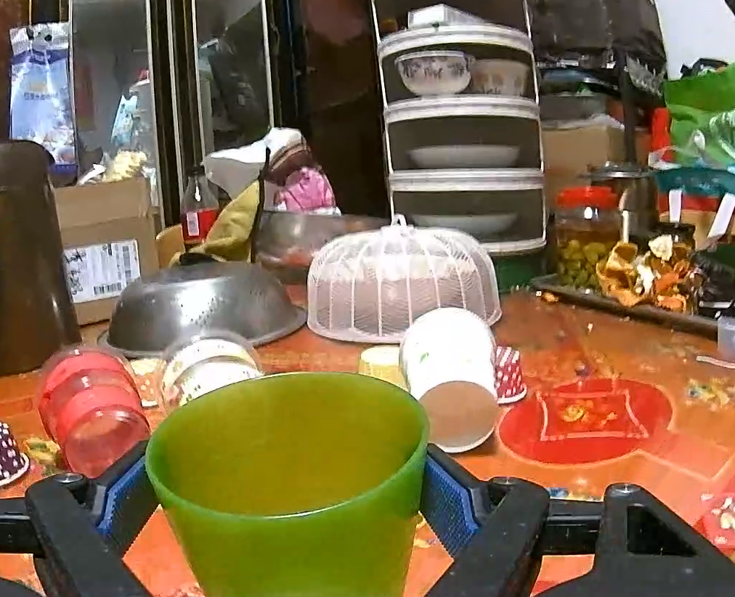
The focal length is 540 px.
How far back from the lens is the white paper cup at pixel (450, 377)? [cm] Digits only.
31.2
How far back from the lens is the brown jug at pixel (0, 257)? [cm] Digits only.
48.3
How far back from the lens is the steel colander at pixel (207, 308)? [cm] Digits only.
56.5
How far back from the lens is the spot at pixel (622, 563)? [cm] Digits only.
6.7
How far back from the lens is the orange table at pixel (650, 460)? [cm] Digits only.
29.9
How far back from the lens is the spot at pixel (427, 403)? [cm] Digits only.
31.4
